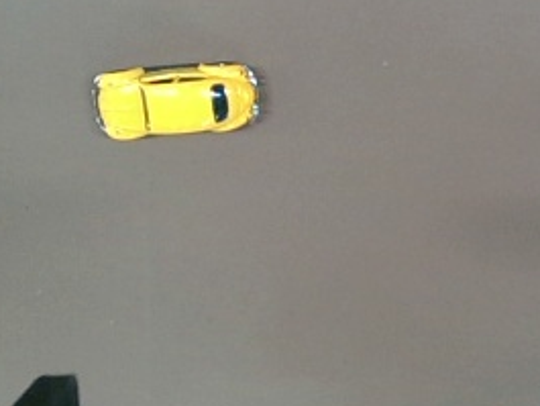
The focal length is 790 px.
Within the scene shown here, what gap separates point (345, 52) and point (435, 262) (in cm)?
16.6

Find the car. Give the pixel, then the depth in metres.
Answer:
(178, 103), 0.519 metres

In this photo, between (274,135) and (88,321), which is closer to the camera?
(274,135)

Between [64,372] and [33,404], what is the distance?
1.672 ft

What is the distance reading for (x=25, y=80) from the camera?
562mm

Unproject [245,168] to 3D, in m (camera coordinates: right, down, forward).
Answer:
(-0.016, -0.025, 0.565)

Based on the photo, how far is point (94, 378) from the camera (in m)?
0.637

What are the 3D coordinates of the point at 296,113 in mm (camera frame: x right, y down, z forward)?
(19, -63, 546)

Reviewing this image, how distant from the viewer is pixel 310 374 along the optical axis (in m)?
0.613

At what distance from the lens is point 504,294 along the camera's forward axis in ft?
1.876

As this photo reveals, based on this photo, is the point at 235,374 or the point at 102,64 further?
the point at 235,374

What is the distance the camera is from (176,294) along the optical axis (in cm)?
60.5

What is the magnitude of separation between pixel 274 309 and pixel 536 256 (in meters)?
0.196

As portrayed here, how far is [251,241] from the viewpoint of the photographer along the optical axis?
0.583 m

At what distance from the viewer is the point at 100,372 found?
0.634 m

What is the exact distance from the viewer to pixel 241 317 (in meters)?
0.604

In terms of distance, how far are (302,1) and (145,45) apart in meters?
0.112

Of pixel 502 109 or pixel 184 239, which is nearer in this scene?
pixel 502 109
